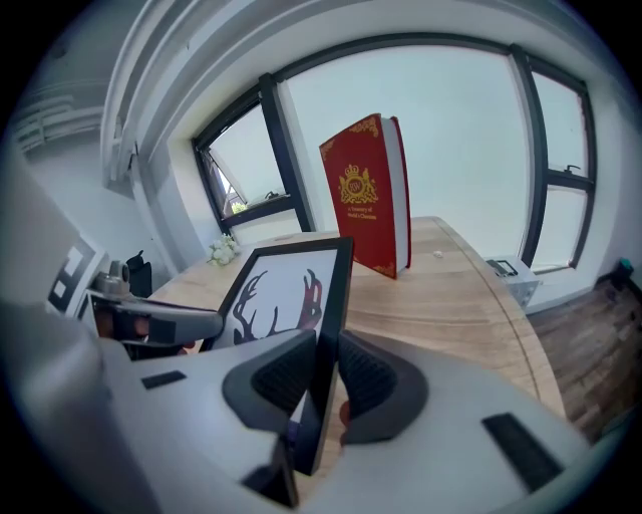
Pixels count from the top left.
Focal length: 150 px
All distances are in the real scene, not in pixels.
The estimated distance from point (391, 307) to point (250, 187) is 159 cm.
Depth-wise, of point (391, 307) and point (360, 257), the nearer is point (391, 307).
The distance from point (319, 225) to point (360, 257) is 82 cm.
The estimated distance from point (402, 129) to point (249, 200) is 147 cm.
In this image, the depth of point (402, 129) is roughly 65 cm.
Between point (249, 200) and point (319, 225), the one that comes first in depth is point (319, 225).
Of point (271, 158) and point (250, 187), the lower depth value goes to point (271, 158).
